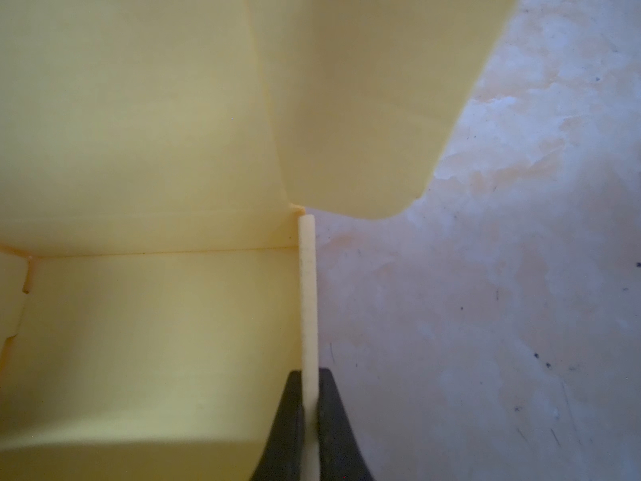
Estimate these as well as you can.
**Question:** How far does pixel (476, 372) sit from pixel (520, 439)? I need it in inches. No need to be exact. Digits only.
**Answer:** 1

**Question:** Is pixel (476, 372) in excess of 3 inches from the lens? Reply YES or NO.
**Answer:** YES

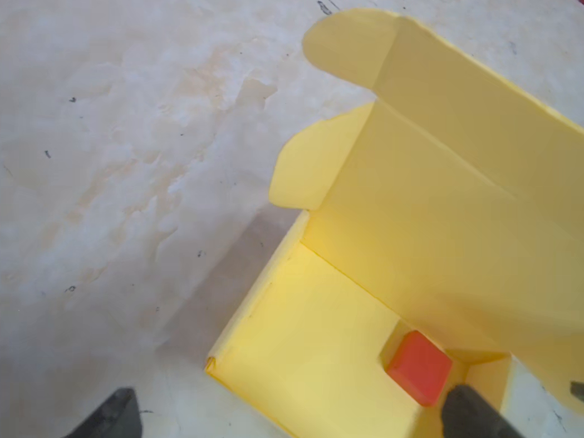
**Question:** How far does pixel (448, 160) sit from pixel (289, 379)? I need it in inches. No need to be exact. Digits only.
**Answer:** 6

**Question:** Is pixel (111, 9) in excess of 6 inches from the lens? Reply YES or NO.
**Answer:** YES

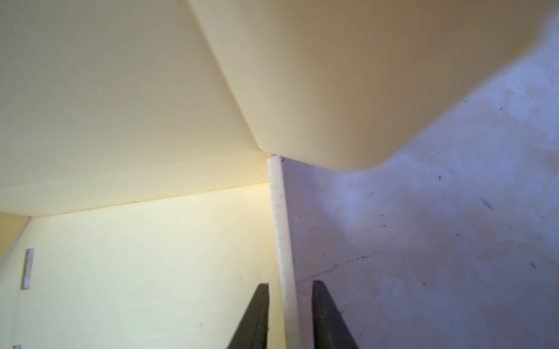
**Question:** How far does pixel (541, 66) sit from pixel (542, 195)? I need it in inches. No need to be exact. Digits only.
**Answer:** 3

**Question:** Is pixel (542, 195) in excess of 11 inches from the lens? Reply YES or NO.
**Answer:** NO

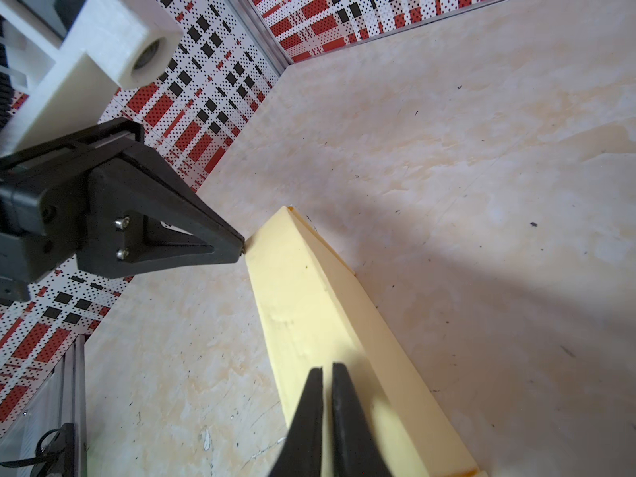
**Question:** How far does pixel (27, 417) sit from pixel (573, 147)? I need it in inches. No need to be exact. Digits only.
**Answer:** 34

**Question:** Is pixel (573, 147) in excess of 17 inches from the lens? Reply YES or NO.
**Answer:** NO

